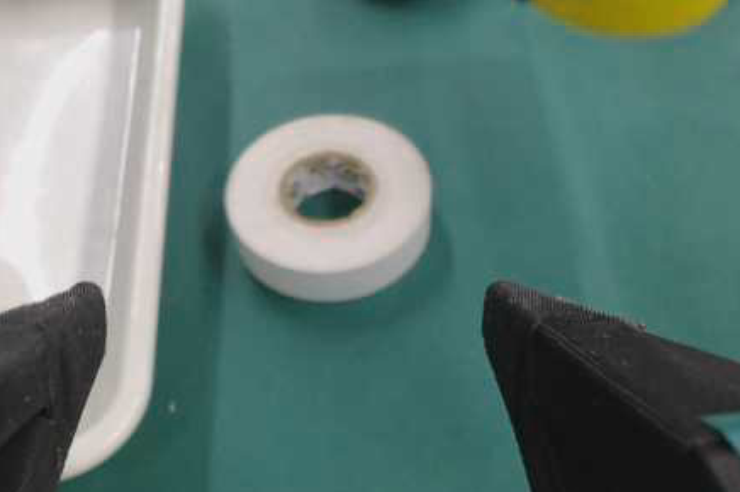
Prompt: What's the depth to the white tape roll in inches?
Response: 14.9

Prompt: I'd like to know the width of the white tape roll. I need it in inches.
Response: 2.9

